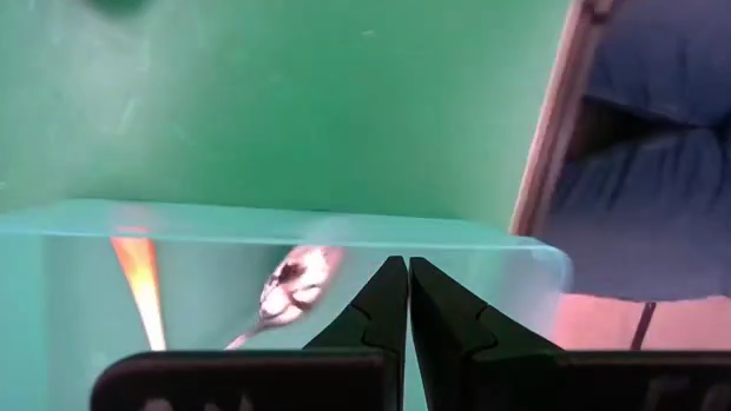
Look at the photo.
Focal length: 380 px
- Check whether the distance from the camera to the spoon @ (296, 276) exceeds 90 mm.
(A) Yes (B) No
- A
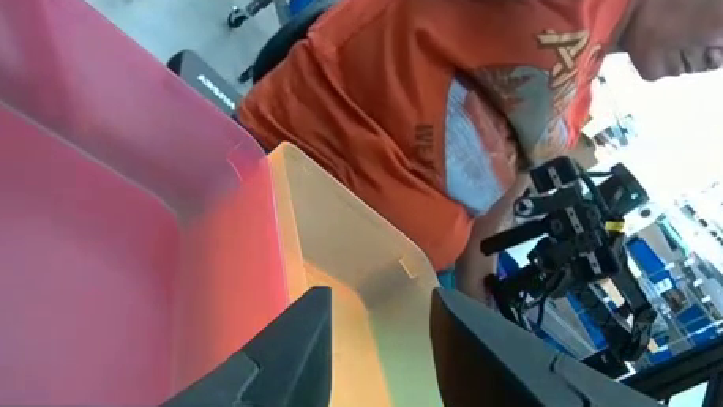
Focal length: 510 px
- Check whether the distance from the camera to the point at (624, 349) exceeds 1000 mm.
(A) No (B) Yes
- A
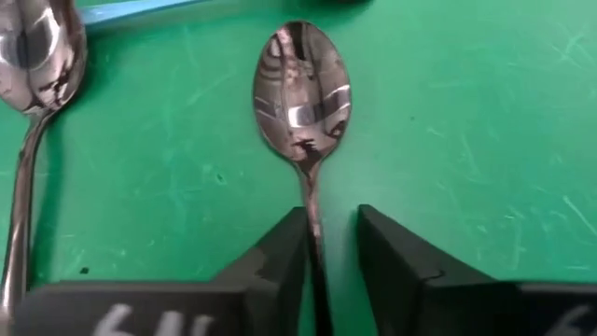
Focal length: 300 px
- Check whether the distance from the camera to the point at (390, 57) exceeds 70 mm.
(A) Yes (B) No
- A
